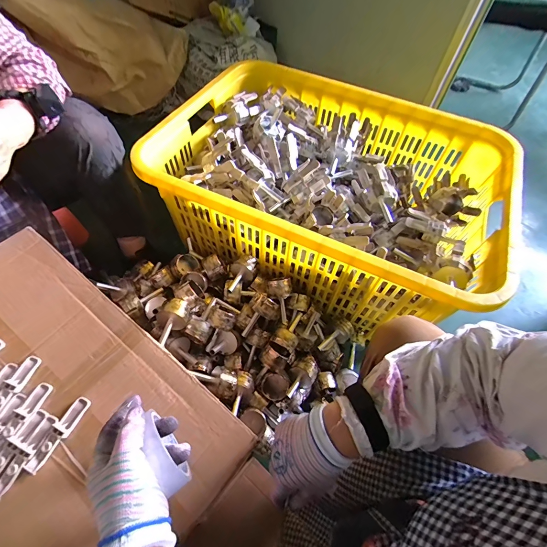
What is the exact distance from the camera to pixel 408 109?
78.8 centimetres

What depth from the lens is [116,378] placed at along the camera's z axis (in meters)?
0.472

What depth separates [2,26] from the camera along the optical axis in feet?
1.758

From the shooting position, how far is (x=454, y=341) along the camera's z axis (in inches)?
13.85

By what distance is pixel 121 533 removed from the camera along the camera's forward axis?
26.5 cm

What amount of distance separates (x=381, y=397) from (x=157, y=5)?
61.39 inches

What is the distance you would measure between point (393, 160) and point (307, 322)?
55.2 cm

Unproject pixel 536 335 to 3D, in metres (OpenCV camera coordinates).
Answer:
(0.253, 0.060, 0.298)

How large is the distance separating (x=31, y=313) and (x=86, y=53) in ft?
3.249

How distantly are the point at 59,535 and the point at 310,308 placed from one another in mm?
580

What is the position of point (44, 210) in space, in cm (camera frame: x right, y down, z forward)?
(-53.2, -14.6, 71.8)

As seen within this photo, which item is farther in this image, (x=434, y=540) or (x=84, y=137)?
(x=84, y=137)

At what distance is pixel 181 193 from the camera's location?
2.064 feet

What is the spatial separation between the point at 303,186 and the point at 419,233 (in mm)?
293

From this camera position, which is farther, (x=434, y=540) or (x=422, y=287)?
(x=422, y=287)

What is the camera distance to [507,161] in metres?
0.697

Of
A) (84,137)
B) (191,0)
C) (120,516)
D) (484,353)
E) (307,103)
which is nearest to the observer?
(120,516)

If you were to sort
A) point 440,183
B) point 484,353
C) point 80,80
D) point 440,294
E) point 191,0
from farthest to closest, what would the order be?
1. point 191,0
2. point 80,80
3. point 440,183
4. point 440,294
5. point 484,353

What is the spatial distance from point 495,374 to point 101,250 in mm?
1165

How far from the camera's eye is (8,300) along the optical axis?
52.9 centimetres

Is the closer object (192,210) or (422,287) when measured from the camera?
(422,287)

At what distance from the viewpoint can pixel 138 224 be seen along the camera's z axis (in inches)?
31.81

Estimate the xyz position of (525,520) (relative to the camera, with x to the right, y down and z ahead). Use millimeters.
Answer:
(169, 166, 207)
